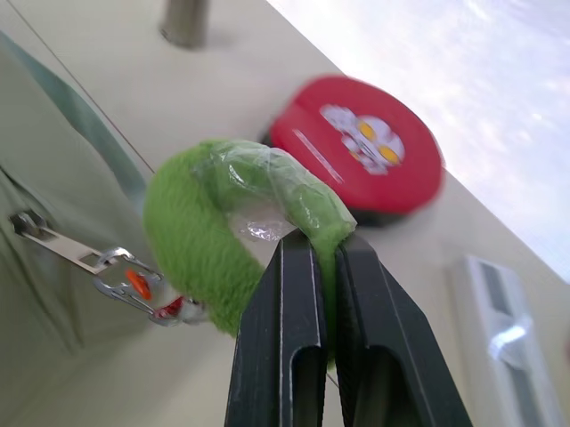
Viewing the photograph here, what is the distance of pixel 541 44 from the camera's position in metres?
0.496

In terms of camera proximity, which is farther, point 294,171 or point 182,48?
point 182,48

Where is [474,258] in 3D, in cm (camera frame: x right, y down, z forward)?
(21.9, 5.1, 39.5)

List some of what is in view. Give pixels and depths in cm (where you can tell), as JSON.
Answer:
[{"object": "metal zipper link", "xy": [90, 261]}, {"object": "keychain", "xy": [215, 241], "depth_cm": 9.6}]

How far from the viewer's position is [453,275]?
1.313ft

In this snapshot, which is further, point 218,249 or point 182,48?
point 182,48

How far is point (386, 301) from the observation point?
0.065m

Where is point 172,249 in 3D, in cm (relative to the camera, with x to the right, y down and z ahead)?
(-3.0, 1.0, 9.9)

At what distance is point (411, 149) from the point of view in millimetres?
410

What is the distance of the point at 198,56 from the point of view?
0.460 metres

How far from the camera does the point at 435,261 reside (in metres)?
0.410

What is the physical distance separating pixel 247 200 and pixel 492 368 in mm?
330

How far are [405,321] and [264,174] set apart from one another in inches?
2.27

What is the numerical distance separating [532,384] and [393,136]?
284mm

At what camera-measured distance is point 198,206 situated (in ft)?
0.333

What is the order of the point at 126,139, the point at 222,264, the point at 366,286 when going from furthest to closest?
the point at 126,139 > the point at 222,264 > the point at 366,286

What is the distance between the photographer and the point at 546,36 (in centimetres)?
48.7

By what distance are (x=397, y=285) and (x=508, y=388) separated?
344 millimetres
